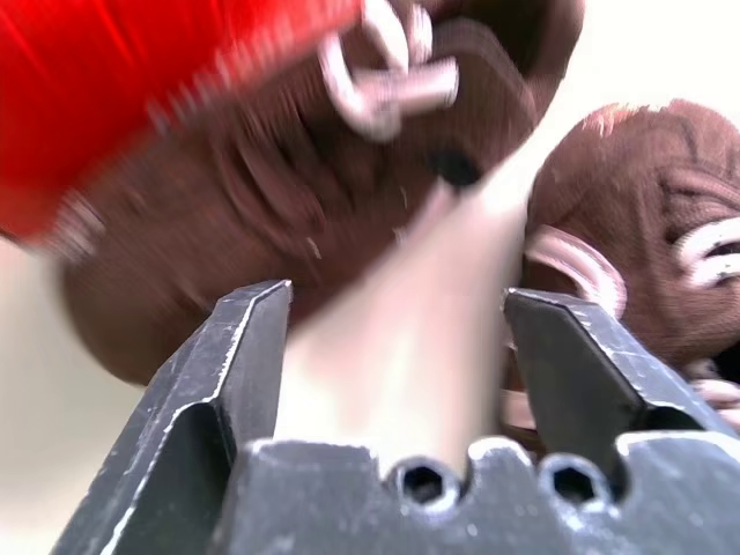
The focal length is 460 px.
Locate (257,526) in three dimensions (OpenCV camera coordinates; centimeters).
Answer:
(-1.1, 2.6, 4.7)

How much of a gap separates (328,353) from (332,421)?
23 mm

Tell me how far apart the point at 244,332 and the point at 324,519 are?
0.034 metres

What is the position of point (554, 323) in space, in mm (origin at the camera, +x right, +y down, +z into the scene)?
(34, 8, 82)

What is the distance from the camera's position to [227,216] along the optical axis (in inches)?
4.73

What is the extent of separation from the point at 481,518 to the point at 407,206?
0.347 ft

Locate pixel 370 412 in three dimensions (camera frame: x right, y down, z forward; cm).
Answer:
(0.2, 4.7, 15.7)

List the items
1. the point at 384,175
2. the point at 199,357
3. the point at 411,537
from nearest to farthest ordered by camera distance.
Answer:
1. the point at 411,537
2. the point at 199,357
3. the point at 384,175

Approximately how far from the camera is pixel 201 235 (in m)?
0.119

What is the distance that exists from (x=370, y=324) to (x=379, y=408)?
3.0 centimetres

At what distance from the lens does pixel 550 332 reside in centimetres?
8.4

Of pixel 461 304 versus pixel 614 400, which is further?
pixel 461 304

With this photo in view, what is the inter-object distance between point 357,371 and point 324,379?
12 millimetres

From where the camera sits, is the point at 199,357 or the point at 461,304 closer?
the point at 199,357

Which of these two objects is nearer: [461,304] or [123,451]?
[123,451]

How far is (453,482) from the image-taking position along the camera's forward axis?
56mm

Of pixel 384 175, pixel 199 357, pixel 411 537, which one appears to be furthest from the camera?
pixel 384 175

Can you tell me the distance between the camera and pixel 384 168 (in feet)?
0.432

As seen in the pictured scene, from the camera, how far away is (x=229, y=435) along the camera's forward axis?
6.5 centimetres

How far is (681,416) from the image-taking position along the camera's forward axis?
61mm

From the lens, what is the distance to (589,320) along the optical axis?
76 millimetres

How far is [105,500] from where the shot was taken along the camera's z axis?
0.183 feet

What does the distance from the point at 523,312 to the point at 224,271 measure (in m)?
0.076
